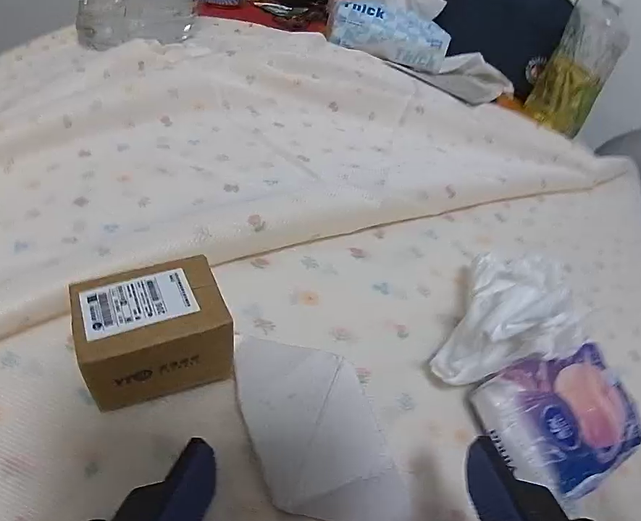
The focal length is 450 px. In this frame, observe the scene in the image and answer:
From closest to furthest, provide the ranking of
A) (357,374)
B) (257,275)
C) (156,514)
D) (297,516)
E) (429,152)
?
(156,514) → (297,516) → (357,374) → (257,275) → (429,152)

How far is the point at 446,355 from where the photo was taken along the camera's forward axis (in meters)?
0.156

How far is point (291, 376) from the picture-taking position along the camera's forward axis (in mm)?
144

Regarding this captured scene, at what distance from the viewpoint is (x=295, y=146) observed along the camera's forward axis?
0.262 meters

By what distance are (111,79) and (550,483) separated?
0.338 meters

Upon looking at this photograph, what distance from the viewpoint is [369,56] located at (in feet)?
1.510

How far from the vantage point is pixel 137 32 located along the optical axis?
1.094 ft

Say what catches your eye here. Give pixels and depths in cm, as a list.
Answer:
- cardboard box (151, 331): 11.2 cm
- folded white paper (321, 429): 13.2 cm
- tablecloth (122, 157): 21.3 cm

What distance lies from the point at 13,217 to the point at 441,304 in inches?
7.76

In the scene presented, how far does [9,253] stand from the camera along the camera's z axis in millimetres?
150

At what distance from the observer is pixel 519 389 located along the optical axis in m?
0.142

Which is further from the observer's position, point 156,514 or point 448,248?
point 448,248

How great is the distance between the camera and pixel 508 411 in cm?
13.9

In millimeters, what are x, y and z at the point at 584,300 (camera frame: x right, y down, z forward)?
(158, 19, 234)

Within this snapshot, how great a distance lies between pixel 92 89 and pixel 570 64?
539 millimetres

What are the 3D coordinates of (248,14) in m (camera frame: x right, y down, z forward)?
(-0.102, -0.353, 0.558)

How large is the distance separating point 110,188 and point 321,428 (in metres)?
0.146

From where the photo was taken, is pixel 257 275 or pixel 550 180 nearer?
pixel 257 275
